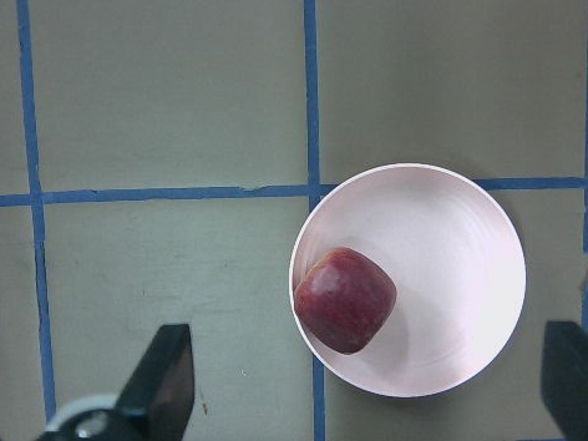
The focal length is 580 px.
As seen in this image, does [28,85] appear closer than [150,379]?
No

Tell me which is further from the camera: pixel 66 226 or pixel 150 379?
pixel 66 226

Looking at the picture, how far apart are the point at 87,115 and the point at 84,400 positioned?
0.828ft

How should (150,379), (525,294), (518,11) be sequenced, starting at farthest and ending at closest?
(525,294) → (518,11) → (150,379)

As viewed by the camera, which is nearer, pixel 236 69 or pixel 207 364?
pixel 236 69

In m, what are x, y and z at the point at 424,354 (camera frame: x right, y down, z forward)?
(0.114, 0.117, 0.509)

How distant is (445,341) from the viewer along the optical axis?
50.8 centimetres

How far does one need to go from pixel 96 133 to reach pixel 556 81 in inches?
15.56

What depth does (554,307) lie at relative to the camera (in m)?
0.509

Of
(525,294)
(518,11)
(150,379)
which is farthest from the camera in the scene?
(525,294)

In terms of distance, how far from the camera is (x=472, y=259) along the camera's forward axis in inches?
19.62

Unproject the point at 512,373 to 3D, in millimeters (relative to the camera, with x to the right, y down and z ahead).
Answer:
(196, 137, 519)

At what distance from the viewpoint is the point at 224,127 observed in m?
0.499

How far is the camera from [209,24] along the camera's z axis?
48.8 cm

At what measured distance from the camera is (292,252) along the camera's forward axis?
48.2 centimetres

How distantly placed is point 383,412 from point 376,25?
13.41 inches

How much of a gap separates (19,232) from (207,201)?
165mm

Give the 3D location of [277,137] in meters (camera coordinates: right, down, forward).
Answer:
(-0.014, -0.071, 0.498)

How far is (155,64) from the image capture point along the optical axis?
0.494 meters

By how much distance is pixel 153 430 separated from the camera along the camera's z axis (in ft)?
0.382

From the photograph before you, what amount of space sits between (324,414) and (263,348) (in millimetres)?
82

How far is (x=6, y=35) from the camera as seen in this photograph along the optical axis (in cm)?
49.5

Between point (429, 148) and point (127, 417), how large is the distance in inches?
16.62
